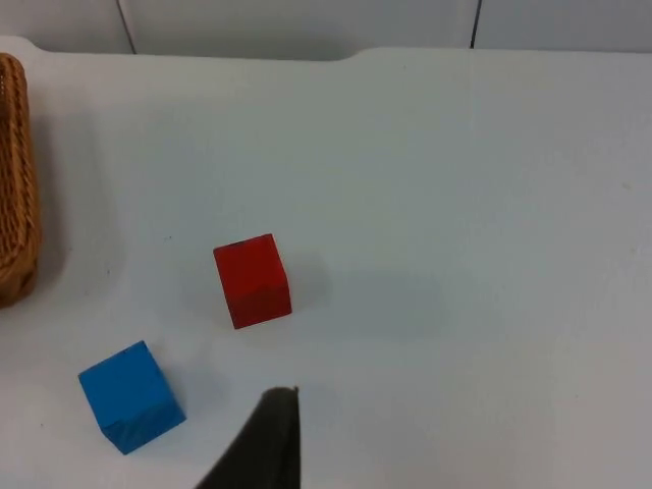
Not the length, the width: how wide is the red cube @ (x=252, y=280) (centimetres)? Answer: About 4.8 centimetres, judging by the image.
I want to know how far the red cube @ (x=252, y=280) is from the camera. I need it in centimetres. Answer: The depth is 46.9 centimetres.
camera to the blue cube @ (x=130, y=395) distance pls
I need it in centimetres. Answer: The blue cube @ (x=130, y=395) sits about 41.9 centimetres away.
